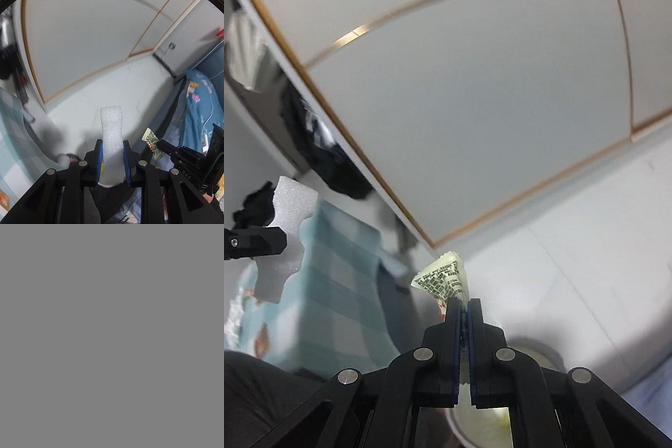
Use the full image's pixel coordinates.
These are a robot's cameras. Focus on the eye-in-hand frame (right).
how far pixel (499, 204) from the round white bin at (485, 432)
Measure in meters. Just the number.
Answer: 0.566
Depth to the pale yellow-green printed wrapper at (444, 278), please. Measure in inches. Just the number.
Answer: 5.3
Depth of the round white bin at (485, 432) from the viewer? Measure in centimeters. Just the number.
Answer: 32.8
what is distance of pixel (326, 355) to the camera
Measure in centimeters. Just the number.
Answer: 28.3
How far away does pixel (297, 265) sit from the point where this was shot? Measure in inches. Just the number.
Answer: 6.6
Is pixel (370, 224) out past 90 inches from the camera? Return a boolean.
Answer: False
